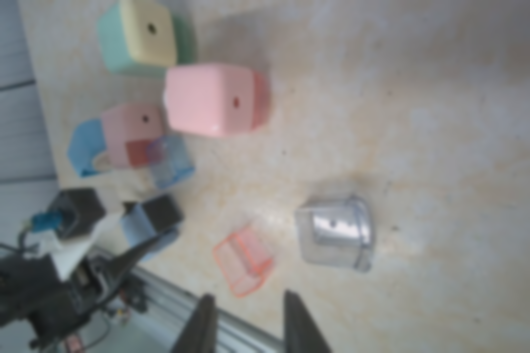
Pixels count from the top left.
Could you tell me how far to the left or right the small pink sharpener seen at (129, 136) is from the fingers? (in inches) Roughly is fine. Maybe 6 in to the left.
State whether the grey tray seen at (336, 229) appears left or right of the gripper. Looks like right.
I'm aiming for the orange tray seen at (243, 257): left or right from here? For the orange tray seen at (243, 257), it's left.
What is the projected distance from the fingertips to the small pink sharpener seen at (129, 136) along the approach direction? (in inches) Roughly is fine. The small pink sharpener seen at (129, 136): 8 in.
